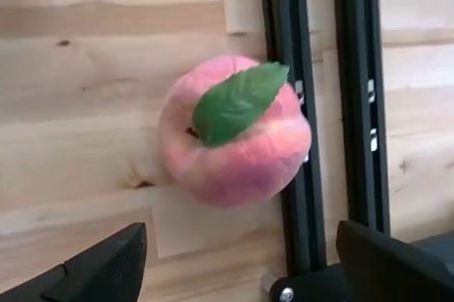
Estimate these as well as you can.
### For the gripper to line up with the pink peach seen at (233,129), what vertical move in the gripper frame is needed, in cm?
2.5 cm up

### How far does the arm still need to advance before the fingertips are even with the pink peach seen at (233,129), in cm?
~4.9 cm

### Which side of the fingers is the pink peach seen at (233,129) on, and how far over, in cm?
0.3 cm left

